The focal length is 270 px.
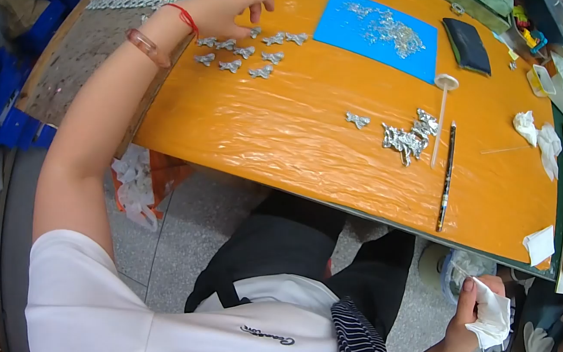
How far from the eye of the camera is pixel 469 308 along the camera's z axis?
0.20 m

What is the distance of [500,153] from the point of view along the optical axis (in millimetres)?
333

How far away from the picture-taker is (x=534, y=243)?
29.1cm

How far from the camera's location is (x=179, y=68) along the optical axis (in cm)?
35.9

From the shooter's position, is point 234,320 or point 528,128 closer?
point 234,320

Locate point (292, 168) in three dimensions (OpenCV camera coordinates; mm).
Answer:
(14, -9, 330)

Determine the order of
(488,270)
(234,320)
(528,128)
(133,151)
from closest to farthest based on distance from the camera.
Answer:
(234,320), (528,128), (133,151), (488,270)

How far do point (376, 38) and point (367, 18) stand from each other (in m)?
0.05

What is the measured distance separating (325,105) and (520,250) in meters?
0.41

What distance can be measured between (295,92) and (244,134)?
9.1 centimetres

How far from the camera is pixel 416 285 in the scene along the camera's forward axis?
99.4 centimetres

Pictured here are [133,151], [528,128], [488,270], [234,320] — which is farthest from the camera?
[488,270]

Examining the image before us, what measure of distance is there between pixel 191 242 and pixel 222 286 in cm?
75.1

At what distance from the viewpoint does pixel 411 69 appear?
0.35 metres

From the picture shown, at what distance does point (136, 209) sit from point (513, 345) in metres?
1.53

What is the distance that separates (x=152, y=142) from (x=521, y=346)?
4.370 ft

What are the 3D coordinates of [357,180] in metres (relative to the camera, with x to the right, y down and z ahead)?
(0.096, 0.005, 0.327)

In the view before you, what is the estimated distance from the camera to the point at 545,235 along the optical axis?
0.28 m

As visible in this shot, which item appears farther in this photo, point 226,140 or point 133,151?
point 133,151

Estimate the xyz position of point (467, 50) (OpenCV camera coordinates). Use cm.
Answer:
(31.1, -22.7, 33.8)

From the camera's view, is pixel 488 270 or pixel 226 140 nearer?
pixel 226 140

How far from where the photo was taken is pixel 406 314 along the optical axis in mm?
965

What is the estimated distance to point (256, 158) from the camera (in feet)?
1.09
